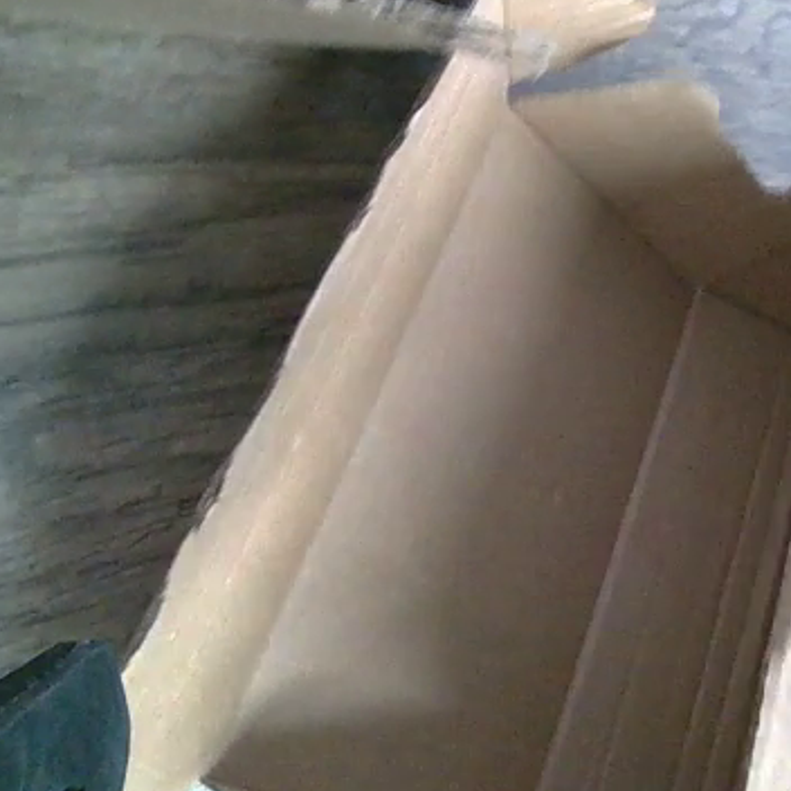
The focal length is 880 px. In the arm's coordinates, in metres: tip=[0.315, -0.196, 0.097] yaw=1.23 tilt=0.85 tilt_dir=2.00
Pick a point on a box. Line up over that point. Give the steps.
Box: at (621, 419)
Going straight down, the gripper lands at: (210, 614)
Error right in the picture ≈ 0.119 m
Error up in the picture ≈ 0.037 m
Picture right, in the arm's axes = (cos(yaw), sin(yaw)) = (cos(1.23), sin(1.23)) = (0.334, 0.942)
Picture up, in the arm's axes = (-sin(yaw), cos(yaw)) = (-0.942, 0.334)
Move = error right × picture right + error up × picture up = 0.119 × (0.334, 0.942) + 0.037 × (-0.942, 0.334) = (0.005, 0.124) m
Target = tip + move = (0.315, -0.196) + (0.005, 0.124) = (0.320, -0.072) m
Length of the move = √(0.005² + 0.124²) = 0.124 m
Lined up already (within 0.02 m)? 0.124 ≥ 0.02, so no
